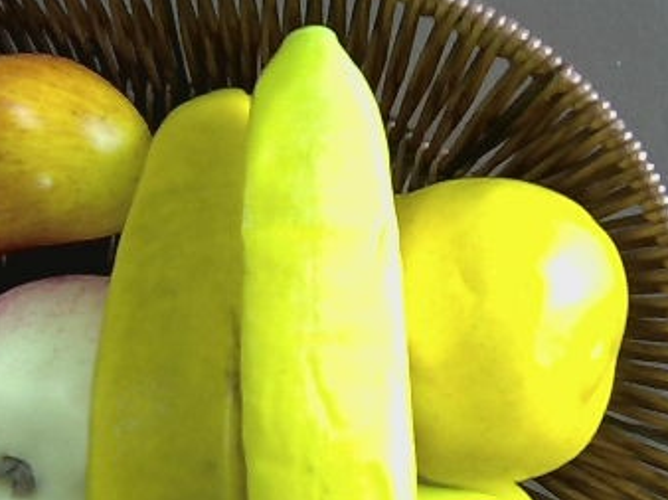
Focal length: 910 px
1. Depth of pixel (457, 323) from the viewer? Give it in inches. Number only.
8.0
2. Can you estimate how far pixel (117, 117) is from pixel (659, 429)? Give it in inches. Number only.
6.5
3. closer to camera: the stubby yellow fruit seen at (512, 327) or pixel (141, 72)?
stubby yellow fruit seen at (512, 327)
